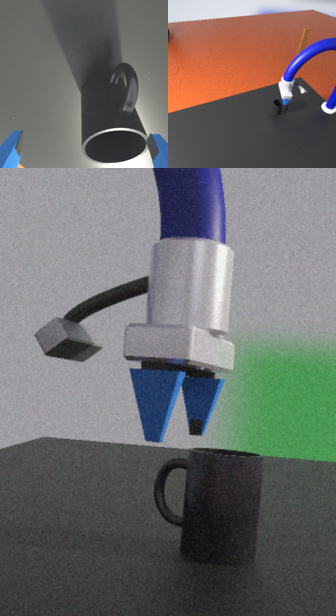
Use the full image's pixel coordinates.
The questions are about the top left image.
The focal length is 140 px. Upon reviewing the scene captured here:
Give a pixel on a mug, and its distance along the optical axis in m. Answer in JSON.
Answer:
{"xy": [110, 117], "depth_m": 0.132}

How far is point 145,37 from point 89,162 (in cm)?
30.6

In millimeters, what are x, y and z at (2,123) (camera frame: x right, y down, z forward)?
(-143, 70, 251)

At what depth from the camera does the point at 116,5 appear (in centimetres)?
14.6

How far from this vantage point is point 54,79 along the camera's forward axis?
0.650 ft

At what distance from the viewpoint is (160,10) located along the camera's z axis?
15.0 centimetres

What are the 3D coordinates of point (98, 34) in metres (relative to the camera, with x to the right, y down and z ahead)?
(0.016, -0.056, 0.162)

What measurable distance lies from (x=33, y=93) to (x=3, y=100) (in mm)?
50

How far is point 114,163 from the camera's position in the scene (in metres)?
0.16

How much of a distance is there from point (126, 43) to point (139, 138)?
4.25 inches

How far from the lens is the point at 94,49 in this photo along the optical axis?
17.3cm

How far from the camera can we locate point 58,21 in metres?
0.15

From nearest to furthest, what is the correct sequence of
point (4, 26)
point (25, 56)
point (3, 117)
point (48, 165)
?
point (4, 26) < point (25, 56) < point (3, 117) < point (48, 165)

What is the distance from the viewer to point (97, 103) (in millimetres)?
151

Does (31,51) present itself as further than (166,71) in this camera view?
No

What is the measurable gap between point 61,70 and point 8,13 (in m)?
0.09

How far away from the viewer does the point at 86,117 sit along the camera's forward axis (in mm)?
150

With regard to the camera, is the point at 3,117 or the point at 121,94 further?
the point at 3,117
